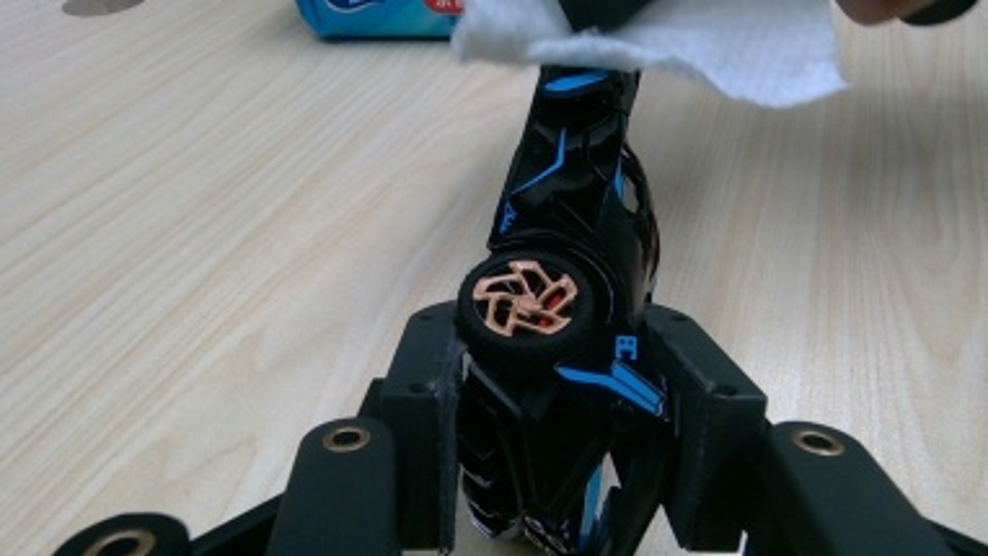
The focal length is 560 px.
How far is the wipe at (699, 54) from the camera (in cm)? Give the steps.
Real size ≈ 10.1 cm
Edge pixels: (456, 54), (836, 54)
Size in the image = 836 - 456 = 380 px
Distance from the camera = focal length · real size / size in the image = 560 · 10.1 / 380 = 14.9 cm
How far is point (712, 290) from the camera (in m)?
0.177
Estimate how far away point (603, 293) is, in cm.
8.3
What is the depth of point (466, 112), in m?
0.247
